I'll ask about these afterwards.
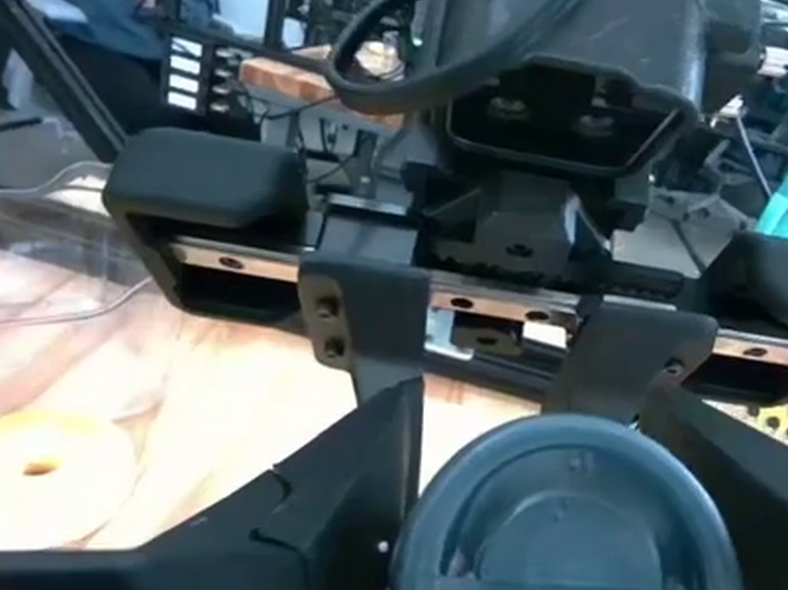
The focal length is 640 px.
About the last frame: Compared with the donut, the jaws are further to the right in the image.
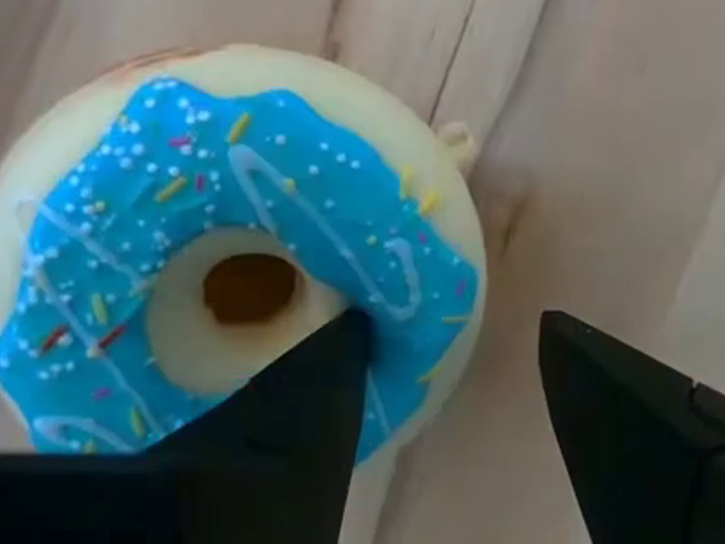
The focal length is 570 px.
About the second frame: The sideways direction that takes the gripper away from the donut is right.
